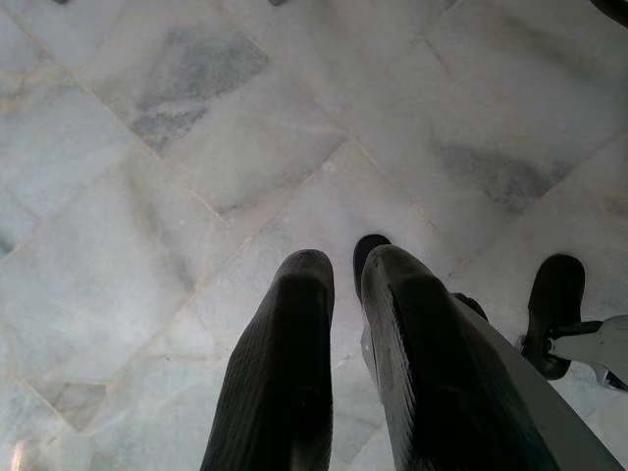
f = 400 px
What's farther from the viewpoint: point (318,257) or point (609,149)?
Point (609,149)
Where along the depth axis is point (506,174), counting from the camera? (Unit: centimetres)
64.2 centimeters
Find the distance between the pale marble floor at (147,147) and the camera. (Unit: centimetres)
68.4 centimeters
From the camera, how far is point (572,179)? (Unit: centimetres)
63.6 centimeters
